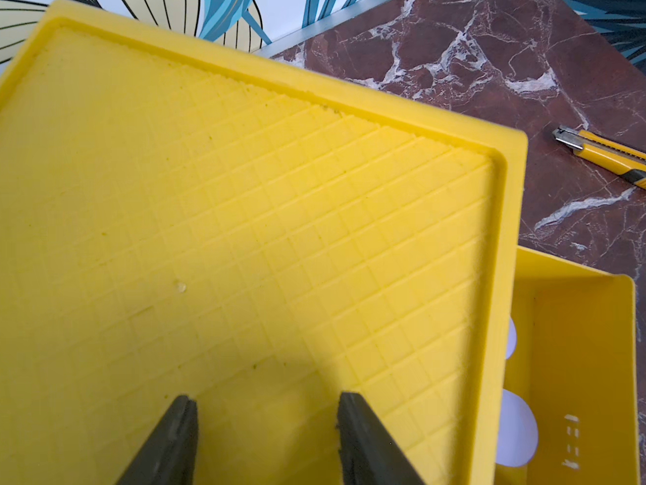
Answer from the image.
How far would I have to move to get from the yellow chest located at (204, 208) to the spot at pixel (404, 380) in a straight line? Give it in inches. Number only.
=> 3.3
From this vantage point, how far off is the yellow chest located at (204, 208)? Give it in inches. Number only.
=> 4.5
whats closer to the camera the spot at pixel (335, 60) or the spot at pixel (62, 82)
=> spot at pixel (62, 82)
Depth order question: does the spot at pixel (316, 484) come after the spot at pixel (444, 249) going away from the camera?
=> No
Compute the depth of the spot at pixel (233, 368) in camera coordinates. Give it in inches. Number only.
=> 4.0
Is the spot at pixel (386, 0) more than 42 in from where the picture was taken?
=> No
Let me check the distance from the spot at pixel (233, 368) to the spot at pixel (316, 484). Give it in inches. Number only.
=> 1.5
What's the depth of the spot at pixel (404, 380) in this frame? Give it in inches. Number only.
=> 4.2
